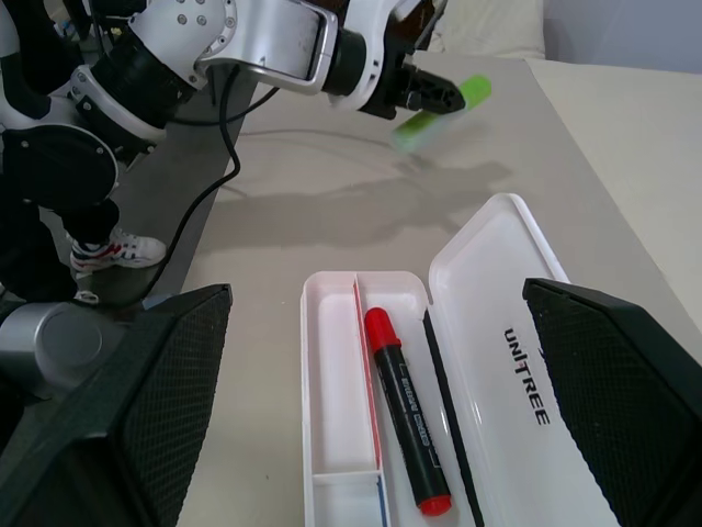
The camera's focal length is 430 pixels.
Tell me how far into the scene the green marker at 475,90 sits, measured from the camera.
around 0.344m
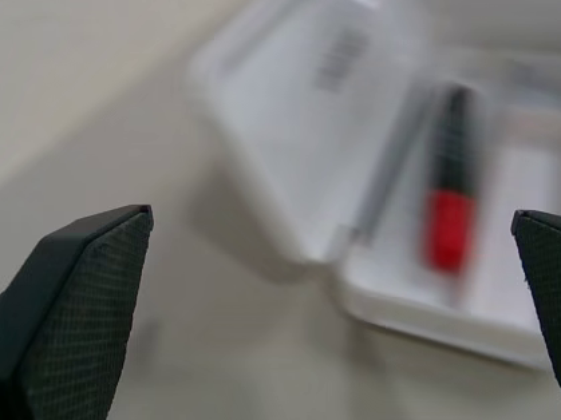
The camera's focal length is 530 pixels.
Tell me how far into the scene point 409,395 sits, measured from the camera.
around 0.165m
